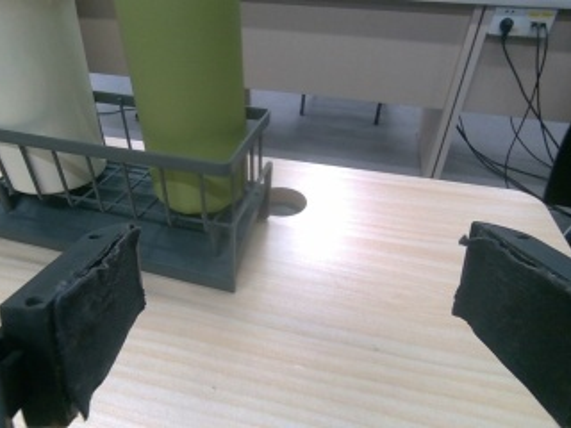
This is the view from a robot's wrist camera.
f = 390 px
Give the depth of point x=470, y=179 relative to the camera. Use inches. Point x=470, y=179 sits about 66.4 in away.
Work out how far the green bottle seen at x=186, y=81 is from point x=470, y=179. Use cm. I get 169.7 cm.
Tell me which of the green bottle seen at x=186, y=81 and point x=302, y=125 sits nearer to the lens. The green bottle seen at x=186, y=81 is in front.
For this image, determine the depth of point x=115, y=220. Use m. 0.304 m, roughly.
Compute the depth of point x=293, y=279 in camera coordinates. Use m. It's about 0.292 m away.
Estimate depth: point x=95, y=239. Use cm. Roughly 8.5 cm from the viewpoint.
